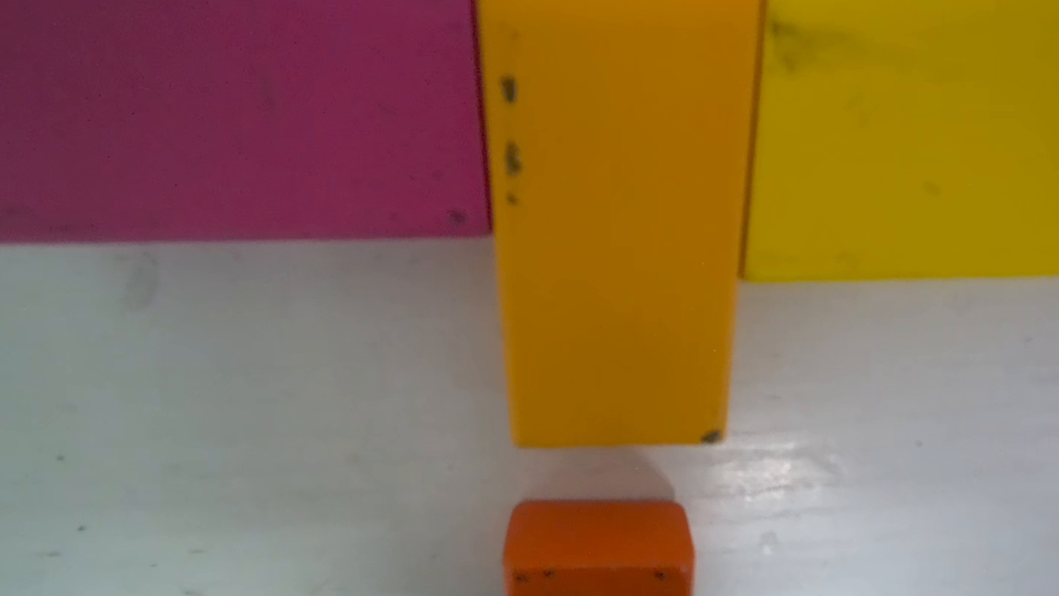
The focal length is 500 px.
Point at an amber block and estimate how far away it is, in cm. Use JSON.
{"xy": [619, 183], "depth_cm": 5.6}
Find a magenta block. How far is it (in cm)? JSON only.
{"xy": [202, 83], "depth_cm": 5.2}
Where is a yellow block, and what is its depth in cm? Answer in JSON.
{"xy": [1015, 124], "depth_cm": 5.6}
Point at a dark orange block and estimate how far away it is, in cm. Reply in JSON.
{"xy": [597, 575], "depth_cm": 7.5}
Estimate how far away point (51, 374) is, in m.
0.077
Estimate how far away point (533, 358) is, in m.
0.062
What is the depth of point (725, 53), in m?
0.052
